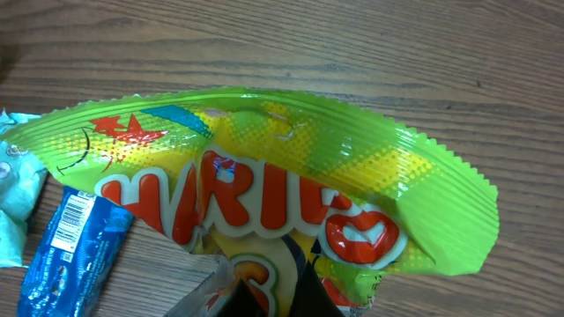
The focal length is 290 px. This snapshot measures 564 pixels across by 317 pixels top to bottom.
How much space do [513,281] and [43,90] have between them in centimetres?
43.0

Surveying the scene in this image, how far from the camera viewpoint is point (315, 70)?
9.63 inches

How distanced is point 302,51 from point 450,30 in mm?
136

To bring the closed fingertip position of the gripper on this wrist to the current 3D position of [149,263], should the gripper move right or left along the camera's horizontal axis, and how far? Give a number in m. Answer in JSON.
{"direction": "left", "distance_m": 0.105}

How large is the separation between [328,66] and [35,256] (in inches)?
10.24

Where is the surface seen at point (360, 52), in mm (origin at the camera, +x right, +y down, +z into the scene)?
(71, -91, 248)

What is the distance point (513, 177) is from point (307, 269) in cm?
26.9

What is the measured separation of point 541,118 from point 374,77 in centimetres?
15.8

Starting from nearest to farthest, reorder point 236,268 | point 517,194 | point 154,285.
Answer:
point 236,268 → point 154,285 → point 517,194

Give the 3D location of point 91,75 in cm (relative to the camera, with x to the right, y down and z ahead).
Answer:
(-15.5, -6.7, 23.3)

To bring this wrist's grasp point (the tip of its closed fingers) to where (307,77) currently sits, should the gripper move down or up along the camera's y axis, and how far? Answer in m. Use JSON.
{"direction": "up", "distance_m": 0.103}

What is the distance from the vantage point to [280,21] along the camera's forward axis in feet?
0.802

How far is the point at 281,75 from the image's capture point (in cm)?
24.3

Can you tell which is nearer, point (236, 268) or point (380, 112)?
point (236, 268)

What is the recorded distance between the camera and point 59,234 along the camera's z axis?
19.2 centimetres

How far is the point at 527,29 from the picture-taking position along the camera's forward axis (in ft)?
0.846

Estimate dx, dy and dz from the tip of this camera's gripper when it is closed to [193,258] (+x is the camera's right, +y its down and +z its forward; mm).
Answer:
(-70, 49, 139)

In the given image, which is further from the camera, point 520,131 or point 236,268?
point 520,131

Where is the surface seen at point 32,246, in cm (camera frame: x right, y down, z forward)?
(-19.7, 7.2, 22.6)

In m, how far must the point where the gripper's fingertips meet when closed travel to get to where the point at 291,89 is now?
0.174

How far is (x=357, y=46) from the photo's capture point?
0.248 meters

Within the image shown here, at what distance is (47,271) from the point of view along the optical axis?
0.191 m

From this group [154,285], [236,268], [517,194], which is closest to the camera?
[236,268]

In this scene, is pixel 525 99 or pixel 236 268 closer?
pixel 236 268

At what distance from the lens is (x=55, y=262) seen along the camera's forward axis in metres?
0.191

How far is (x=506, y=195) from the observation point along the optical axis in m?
0.251

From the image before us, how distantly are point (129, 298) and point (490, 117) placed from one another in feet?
1.131
